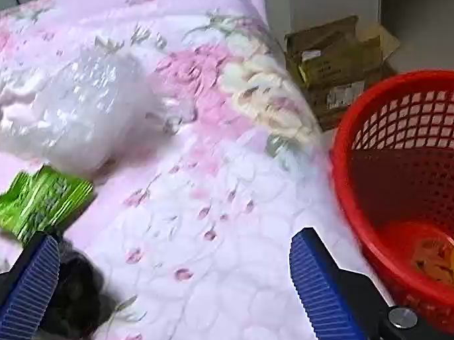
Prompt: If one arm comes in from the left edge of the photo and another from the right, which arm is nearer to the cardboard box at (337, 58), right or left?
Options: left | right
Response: right

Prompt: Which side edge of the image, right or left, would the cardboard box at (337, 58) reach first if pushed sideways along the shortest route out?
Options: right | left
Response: right

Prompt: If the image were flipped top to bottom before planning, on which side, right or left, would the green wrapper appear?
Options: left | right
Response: left

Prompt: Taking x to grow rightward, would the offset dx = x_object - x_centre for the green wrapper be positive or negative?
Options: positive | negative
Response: negative

